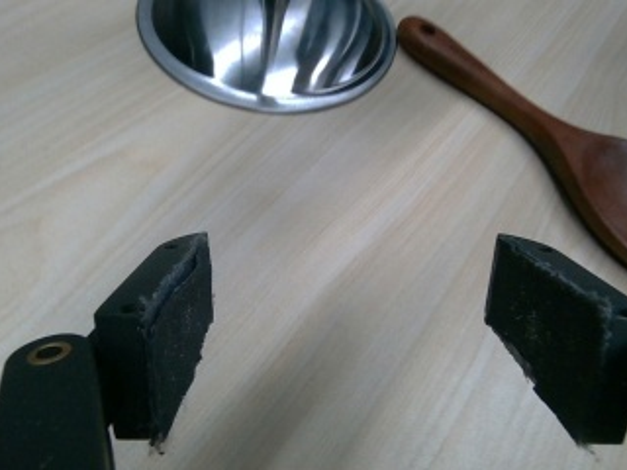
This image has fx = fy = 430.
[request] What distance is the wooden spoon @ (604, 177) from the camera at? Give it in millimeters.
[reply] About 209 mm from the camera.
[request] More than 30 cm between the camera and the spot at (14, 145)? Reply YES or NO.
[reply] NO
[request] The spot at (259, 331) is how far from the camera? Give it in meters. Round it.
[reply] 0.16 m, roughly.
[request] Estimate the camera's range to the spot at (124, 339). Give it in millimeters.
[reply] It's about 67 mm away.
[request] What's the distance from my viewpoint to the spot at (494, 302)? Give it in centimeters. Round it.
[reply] It's roughly 10 cm from the lens.
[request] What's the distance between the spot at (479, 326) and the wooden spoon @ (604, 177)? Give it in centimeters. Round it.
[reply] Roughly 11 cm in a straight line.
